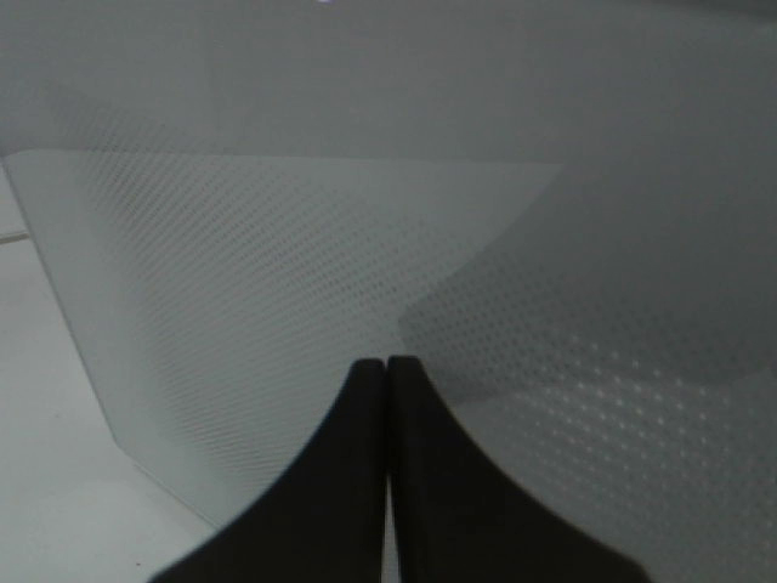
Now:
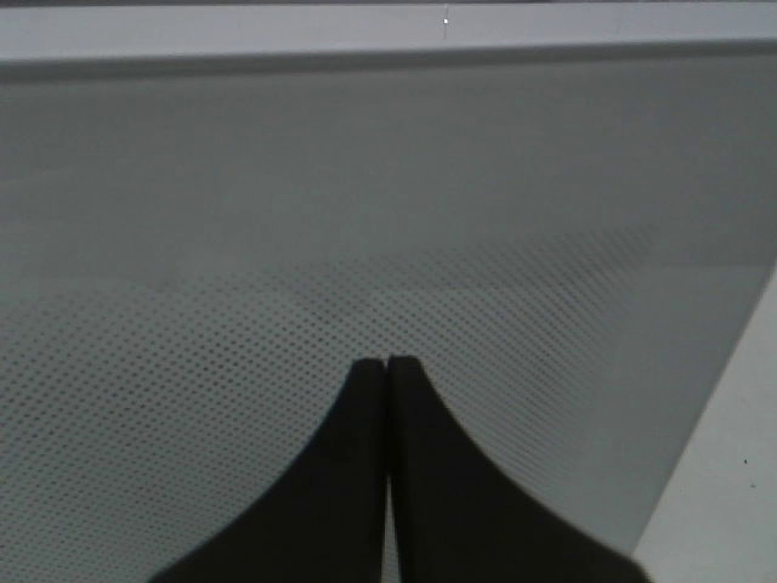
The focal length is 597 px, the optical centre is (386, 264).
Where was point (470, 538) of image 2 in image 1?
on the gripper
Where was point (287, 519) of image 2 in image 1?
on the gripper
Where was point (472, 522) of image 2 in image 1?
on the gripper
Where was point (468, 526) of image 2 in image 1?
on the gripper
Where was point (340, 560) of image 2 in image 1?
on the gripper
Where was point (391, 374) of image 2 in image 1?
on the gripper
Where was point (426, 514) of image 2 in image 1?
on the gripper
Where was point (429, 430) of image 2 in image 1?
on the gripper
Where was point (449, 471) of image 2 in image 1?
on the gripper
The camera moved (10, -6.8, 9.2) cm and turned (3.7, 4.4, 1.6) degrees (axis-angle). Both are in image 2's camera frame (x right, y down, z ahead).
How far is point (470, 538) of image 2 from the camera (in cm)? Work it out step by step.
Match in image 1: it moves with the camera, so can't triangulate
Estimated depth ≈ 6.3 cm
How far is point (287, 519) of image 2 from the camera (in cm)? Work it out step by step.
Match in image 1: it moves with the camera, so can't triangulate
Estimated depth ≈ 6.8 cm
